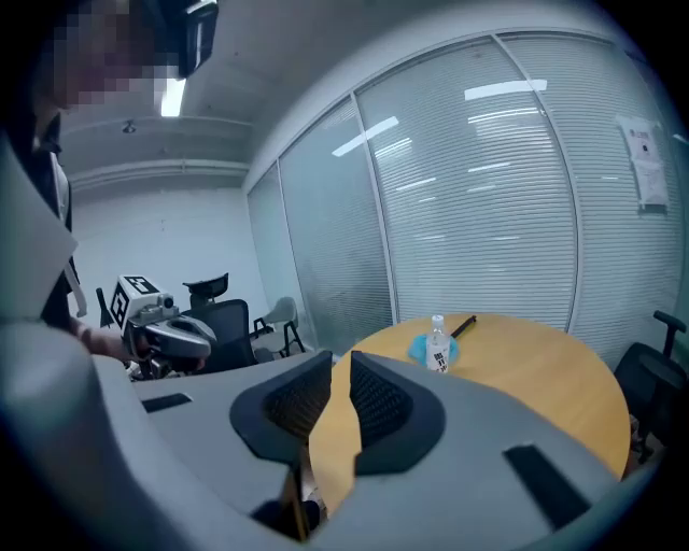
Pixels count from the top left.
Please determine how far apart the surface at x=393, y=355 and the dark pen near x=466, y=323 are. In inches, please. Reply in plain English.
=> A straight line from the surface at x=393, y=355 to the dark pen near x=466, y=323 would be 15.3 inches long.
Going by depth from the camera, is the surface at x=336, y=249 the nearer one relative to the surface at x=393, y=355? (yes/no)
=> No.
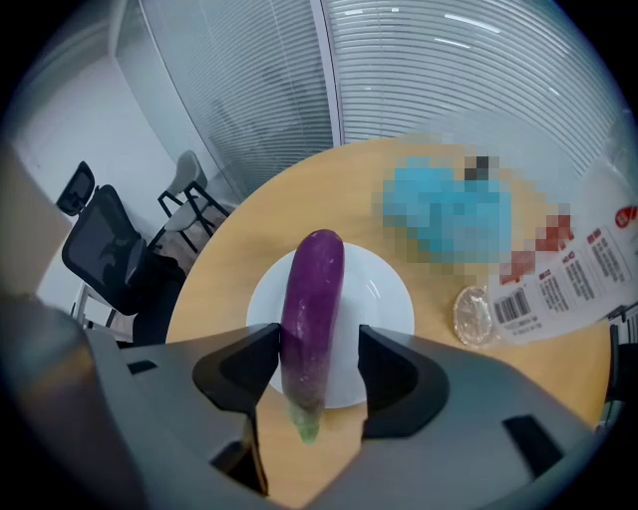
Please determine how far apart the eggplant near x=311, y=298 and the surface at x=359, y=283 are. In inches, please. Reply in plain English.
=> A straight line from the eggplant near x=311, y=298 to the surface at x=359, y=283 would be 2.6 inches long.
Going by depth from the camera, is the white plate near x=390, y=298 the nearer one relative to the eggplant near x=311, y=298? (yes/no)
=> No.
